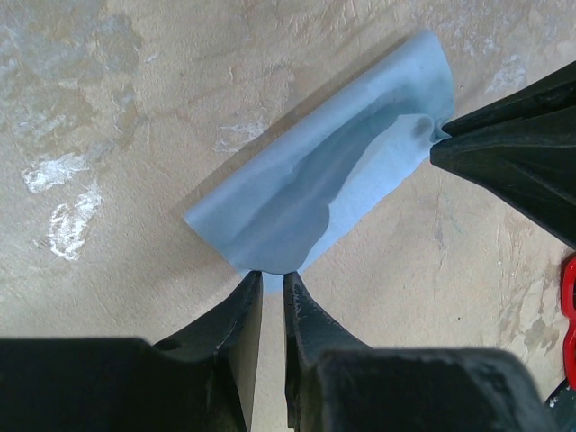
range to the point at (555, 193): 12.6 centimeters
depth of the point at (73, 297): 14.1 centimeters
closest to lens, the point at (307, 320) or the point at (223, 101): the point at (307, 320)
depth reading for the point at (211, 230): 15.1 centimeters
